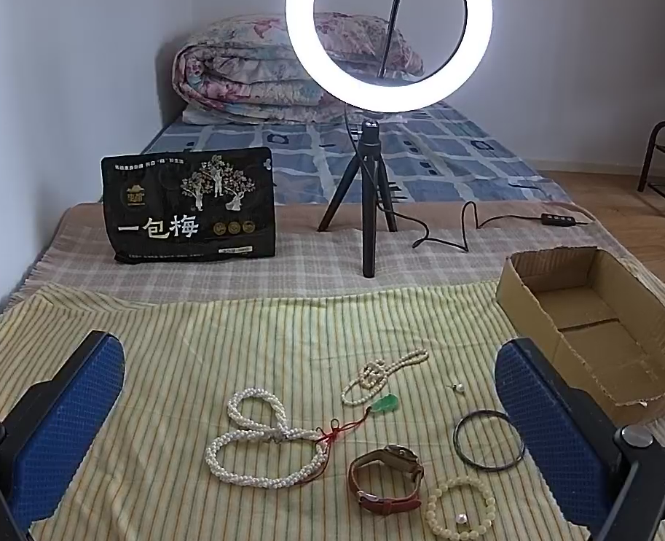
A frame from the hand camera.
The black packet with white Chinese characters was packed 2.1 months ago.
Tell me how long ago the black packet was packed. The black packet was packed 2.1 months ago.
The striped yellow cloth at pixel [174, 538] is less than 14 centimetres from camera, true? no
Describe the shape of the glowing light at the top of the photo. It is shaped like a ring.
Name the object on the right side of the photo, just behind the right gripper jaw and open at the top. An empty cardboard box
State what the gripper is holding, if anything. The gripper is not holding anything; its jaws are open and empty.
